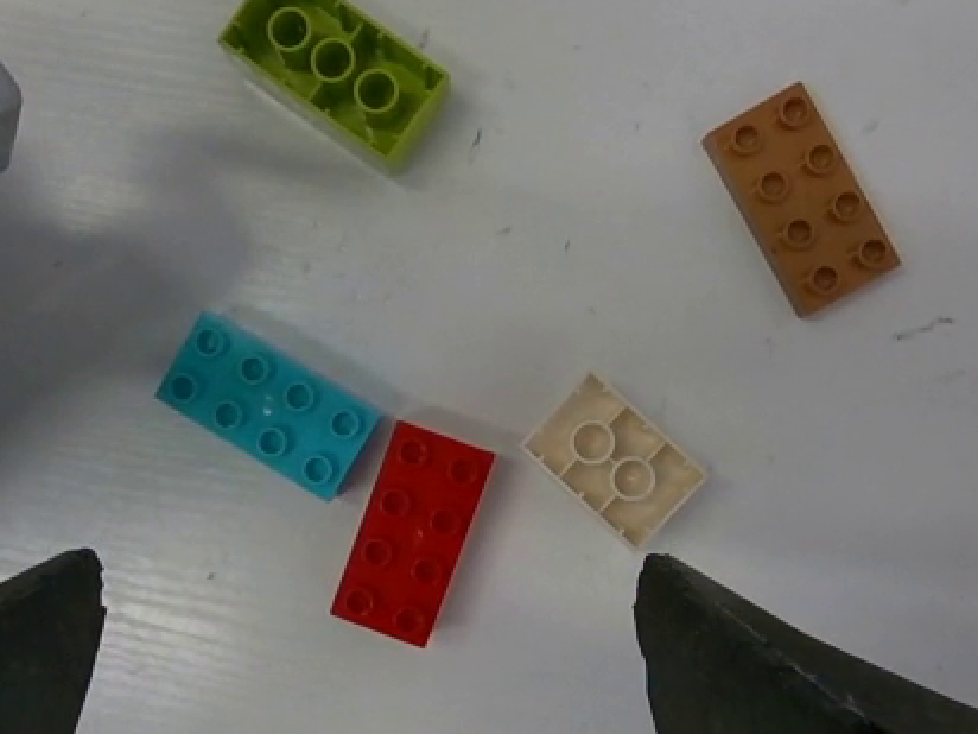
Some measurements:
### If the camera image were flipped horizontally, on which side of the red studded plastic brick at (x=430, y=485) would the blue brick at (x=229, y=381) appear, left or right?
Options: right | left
right

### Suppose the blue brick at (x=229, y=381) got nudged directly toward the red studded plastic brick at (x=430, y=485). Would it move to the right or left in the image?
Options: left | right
right

